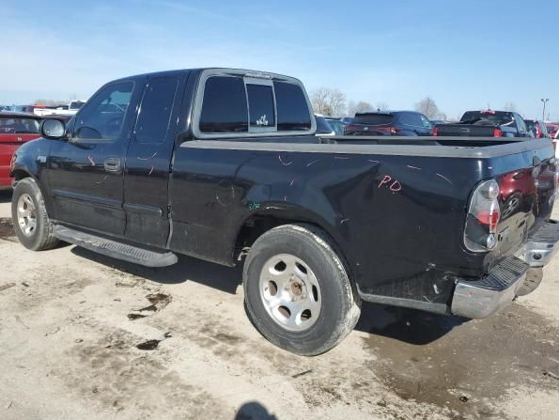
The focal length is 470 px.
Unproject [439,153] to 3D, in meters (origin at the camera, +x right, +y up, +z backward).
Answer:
(0.89, 0.31, -2.60)

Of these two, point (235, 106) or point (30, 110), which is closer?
point (235, 106)

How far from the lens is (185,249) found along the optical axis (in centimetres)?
386

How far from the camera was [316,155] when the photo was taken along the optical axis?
3061mm

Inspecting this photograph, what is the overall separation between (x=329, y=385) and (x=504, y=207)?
1516mm

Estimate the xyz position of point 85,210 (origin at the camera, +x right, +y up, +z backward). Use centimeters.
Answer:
(-192, -1, -469)

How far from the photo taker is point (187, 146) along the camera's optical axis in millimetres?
3755

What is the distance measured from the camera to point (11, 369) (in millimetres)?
3089

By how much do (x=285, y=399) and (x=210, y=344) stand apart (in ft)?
2.81

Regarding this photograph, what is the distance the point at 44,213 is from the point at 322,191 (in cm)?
368

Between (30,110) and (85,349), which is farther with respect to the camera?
(30,110)

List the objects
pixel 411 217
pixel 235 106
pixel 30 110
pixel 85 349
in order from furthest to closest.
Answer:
pixel 30 110, pixel 235 106, pixel 85 349, pixel 411 217

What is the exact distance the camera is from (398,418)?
264 cm

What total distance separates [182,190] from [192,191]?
10 centimetres

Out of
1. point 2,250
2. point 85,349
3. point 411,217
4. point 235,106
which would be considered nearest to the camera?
point 411,217

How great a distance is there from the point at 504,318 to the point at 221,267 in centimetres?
283

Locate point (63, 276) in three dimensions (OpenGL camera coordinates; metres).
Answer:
(-2.18, -0.67, -4.80)

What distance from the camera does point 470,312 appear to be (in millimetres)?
2609

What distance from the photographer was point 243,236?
3722 millimetres

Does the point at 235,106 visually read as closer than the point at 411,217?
No

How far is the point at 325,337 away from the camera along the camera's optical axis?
3105 mm

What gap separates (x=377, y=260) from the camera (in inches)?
113

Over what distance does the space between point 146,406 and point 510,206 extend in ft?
8.03
